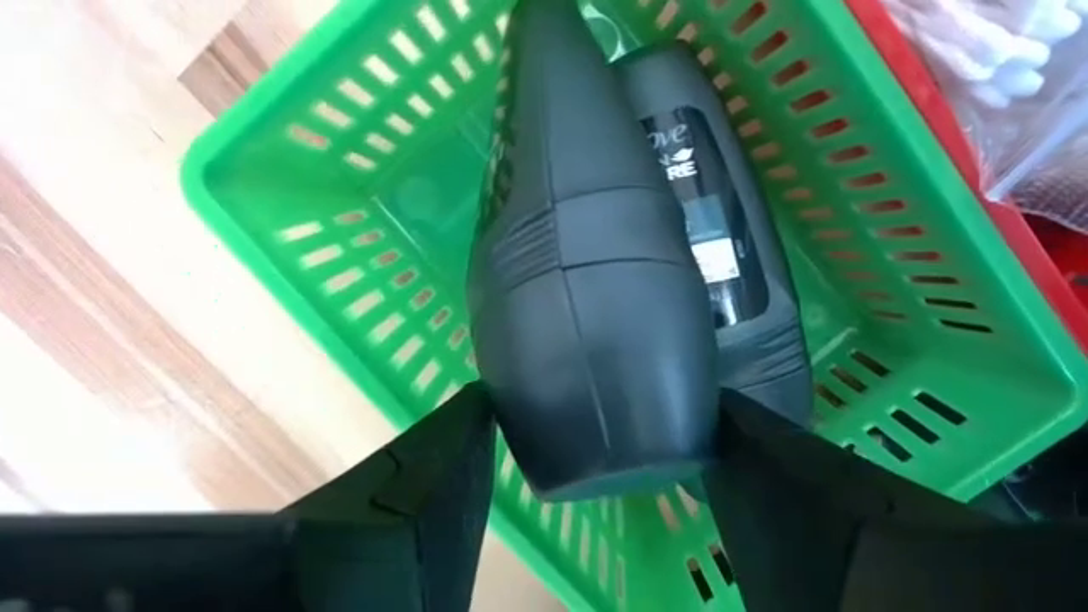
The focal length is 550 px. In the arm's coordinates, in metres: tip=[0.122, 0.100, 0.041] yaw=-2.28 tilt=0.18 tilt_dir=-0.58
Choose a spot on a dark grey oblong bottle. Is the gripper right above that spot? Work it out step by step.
Dark grey oblong bottle: pixel (587, 322)
Spot straight below the gripper: (597, 401)
Gap right in the image ~ -0.003 m
Gap up in the image ~ 0.020 m
Image right, in the arm's axes = (cos(yaw), sin(yaw)) = (cos(-2.28), sin(-2.28)) = (-0.651, -0.759)
Image up, in the arm's axes = (-sin(yaw), cos(yaw)) = (0.759, -0.651)
Move = gap right * image right + gap up * image up = -0.003 * (-0.651, -0.759) + 0.020 * (0.759, -0.651) = (0.017, -0.011) m
Goal = tip + move = (0.122, 0.100) + (0.017, -0.011) = (0.139, 0.089) m
Length of the move = sqrt(0.017**2 + (-0.011)**2) = 0.02025 m
Lined up (within 0.02 m)? 0.02025 >= 0.02, so no
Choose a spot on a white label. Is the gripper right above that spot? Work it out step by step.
White label: pixel (706, 238)
Spot straight below the gripper: (597, 401)
Gap right in the image ~ 0.024 m
Gap up in the image ~ 0.031 m
Image right, in the arm's axes = (cos(yaw), sin(yaw)) = (cos(-2.28), sin(-2.28)) = (-0.651, -0.759)
Image up, in the arm's axes = (-sin(yaw), cos(yaw)) = (0.759, -0.651)
Move = gap right * image right + gap up * image up = 0.024 * (-0.651, -0.759) + 0.031 * (0.759, -0.651) = (0.008, -0.038) m
Goal = tip + move = (0.122, 0.100) + (0.008, -0.038) = (0.130, 0.062) m
Length of the move = sqrt(0.008**2 + (-0.038)**2) = 0.039 m
Lined up (within 0.02 m)? 0.039 >= 0.02, so no
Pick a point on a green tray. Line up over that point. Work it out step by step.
Green tray: pixel (306, 187)
Spot straight below the gripper: (597, 401)
Gap right in the image ~ -0.066 m
Gap up in the image ~ 0.042 m
Image right, in the arm's axes = (cos(yaw), sin(yaw)) = (cos(-2.28), sin(-2.28)) = (-0.651, -0.759)
Image up, in the arm's axes = (-sin(yaw), cos(yaw)) = (0.759, -0.651)
Move = gap right * image right + gap up * image up = -0.066 * (-0.651, -0.759) + 0.042 * (0.759, -0.651) = (0.075, 0.023) m
Goal = tip + move = (0.122, 0.100) + (0.075, 0.023) = (0.197, 0.123) m
Length of the move = sqrt(0.075**2 + 0.023**2) = 0.078 m
Already lined up (within 0.02 m)? 0.078 >= 0.02, so no
